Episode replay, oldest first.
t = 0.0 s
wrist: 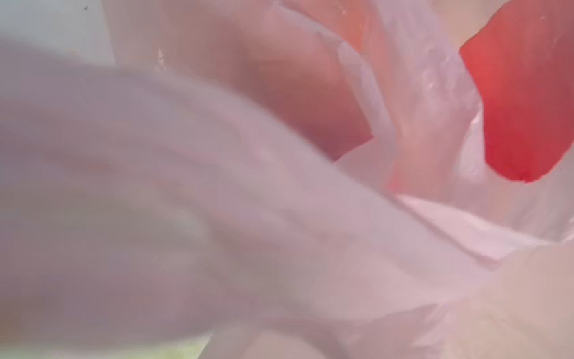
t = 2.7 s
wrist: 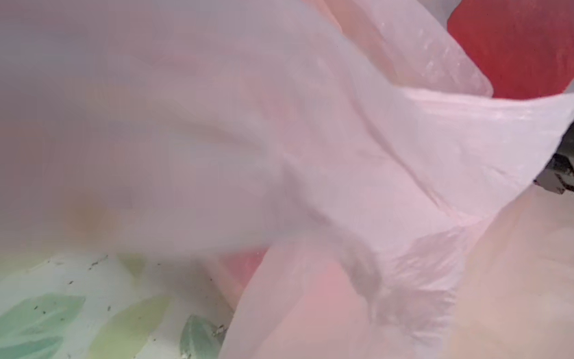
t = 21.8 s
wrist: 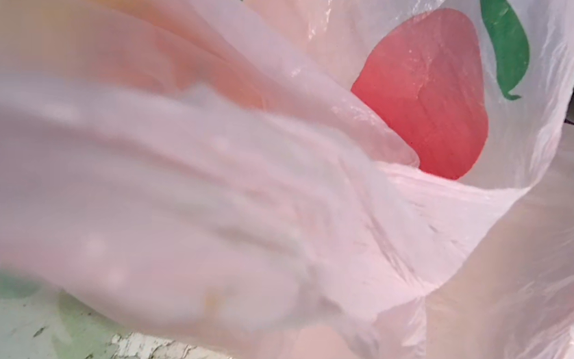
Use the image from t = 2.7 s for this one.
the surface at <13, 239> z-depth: 20.2 cm
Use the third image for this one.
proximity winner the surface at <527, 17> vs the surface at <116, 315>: the surface at <527, 17>
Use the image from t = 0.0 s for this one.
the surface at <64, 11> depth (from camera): 21.1 cm
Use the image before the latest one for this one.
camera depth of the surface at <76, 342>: 19.2 cm
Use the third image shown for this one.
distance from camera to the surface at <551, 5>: 15.9 cm
